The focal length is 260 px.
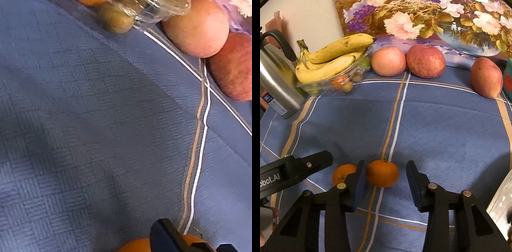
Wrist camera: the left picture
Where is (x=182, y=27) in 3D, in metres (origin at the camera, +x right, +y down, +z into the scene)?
(0.058, -0.093, 0.230)

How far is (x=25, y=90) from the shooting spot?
0.138m

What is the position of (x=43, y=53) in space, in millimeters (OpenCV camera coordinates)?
(-51, -47, 154)

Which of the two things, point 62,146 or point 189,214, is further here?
point 189,214

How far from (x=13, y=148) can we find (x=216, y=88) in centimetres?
23.4

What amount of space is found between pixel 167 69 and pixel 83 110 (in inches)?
4.12

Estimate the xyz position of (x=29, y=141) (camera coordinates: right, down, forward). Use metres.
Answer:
(-0.051, 0.008, 0.130)

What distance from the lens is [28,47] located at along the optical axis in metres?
0.149

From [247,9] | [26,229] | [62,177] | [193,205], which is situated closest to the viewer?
[26,229]

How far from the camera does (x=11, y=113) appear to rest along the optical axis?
0.421 feet

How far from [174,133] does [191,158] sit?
26mm

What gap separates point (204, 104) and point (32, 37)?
0.168 meters

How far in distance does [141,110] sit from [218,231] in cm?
12.7

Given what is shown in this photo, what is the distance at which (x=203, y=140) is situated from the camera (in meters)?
0.227

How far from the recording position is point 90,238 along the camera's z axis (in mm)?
133

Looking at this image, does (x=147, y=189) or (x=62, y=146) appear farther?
(x=147, y=189)

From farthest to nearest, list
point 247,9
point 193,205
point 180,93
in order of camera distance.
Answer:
point 247,9
point 180,93
point 193,205

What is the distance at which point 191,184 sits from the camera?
7.86 inches

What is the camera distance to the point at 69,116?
15.0cm

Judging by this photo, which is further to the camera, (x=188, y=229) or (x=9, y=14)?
(x=188, y=229)

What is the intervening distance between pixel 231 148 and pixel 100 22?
178 millimetres

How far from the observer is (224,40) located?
0.243 meters

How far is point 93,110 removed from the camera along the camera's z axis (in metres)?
0.162
